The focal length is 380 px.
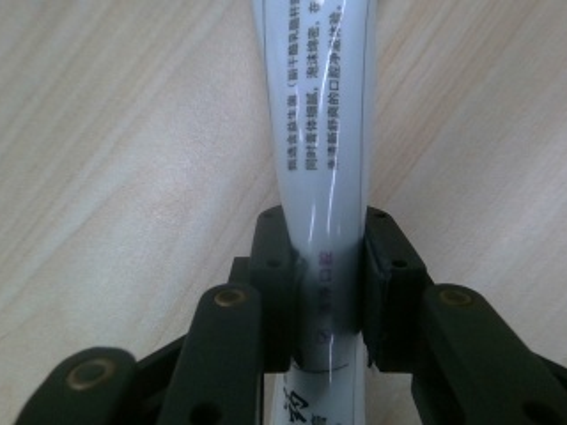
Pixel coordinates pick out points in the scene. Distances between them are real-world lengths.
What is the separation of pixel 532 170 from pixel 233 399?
12.0 cm

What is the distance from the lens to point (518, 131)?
0.122m

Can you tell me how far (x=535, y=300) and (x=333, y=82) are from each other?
0.349ft

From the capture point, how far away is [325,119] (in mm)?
77

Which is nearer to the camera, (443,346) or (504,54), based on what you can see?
(443,346)

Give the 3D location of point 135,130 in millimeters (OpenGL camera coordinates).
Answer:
(-45, 25, -116)

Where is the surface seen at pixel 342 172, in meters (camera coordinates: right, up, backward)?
(0.012, 0.008, -0.080)

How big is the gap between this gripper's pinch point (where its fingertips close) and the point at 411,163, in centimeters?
3.8

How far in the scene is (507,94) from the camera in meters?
0.120

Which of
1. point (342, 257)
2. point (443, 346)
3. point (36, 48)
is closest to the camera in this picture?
point (443, 346)

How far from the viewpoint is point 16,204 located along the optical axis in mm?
116

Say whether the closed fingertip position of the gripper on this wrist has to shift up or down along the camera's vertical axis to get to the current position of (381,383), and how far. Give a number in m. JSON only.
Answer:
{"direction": "down", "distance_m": 0.049}

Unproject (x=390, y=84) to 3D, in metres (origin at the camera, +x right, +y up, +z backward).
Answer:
(0.033, 0.040, -0.118)

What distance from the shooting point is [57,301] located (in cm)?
12.0

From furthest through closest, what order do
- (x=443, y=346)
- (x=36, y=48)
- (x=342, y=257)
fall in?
(x=36, y=48)
(x=342, y=257)
(x=443, y=346)

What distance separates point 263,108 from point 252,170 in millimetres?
19

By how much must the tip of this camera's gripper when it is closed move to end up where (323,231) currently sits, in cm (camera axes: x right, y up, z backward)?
(-0.2, 0.2, 3.0)

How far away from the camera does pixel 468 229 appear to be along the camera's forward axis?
124 millimetres

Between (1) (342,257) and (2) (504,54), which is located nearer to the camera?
(1) (342,257)

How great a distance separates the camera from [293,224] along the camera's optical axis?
84 mm

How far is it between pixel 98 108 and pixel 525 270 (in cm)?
14.5

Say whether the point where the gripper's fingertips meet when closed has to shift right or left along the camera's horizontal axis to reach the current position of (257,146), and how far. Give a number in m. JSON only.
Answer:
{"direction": "left", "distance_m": 0.019}

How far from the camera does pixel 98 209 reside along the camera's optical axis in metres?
0.117

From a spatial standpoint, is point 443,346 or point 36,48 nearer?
point 443,346

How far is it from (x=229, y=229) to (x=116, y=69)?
2.30 inches

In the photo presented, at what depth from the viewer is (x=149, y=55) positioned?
11.4 centimetres

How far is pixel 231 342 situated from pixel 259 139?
7.2 centimetres
